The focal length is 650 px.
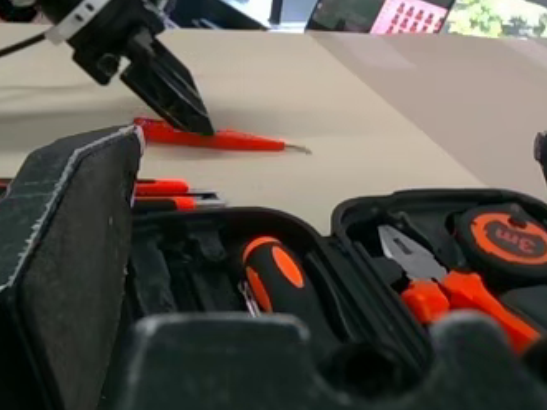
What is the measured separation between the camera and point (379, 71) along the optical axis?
0.664m

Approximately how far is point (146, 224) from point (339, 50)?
46.2cm

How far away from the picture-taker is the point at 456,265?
1.074 ft

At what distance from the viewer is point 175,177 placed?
1.346 feet

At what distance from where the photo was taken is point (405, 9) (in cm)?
97.0

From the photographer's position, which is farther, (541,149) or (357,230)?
(357,230)

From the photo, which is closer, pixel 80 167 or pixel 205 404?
pixel 205 404

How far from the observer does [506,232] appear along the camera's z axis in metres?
0.352

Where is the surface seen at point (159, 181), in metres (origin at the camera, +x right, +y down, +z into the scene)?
(-0.070, -0.016, 0.405)

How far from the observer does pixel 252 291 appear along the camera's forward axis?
0.297 metres

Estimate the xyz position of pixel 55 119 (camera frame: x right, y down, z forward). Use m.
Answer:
(-0.154, -0.061, 0.458)

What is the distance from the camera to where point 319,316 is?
0.282 m

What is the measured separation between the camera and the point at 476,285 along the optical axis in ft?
0.992

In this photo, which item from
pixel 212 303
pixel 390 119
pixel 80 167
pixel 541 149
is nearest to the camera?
pixel 80 167

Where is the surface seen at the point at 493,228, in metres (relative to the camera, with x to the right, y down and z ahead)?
(0.120, 0.013, 0.354)

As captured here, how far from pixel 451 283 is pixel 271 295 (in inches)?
3.41

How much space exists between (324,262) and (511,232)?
0.370 ft

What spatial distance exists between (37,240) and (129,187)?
35 millimetres

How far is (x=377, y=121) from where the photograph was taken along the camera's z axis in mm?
541

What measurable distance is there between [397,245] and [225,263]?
91 mm

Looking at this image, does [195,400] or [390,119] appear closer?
[195,400]

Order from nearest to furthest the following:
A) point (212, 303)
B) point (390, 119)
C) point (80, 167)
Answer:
point (80, 167), point (212, 303), point (390, 119)
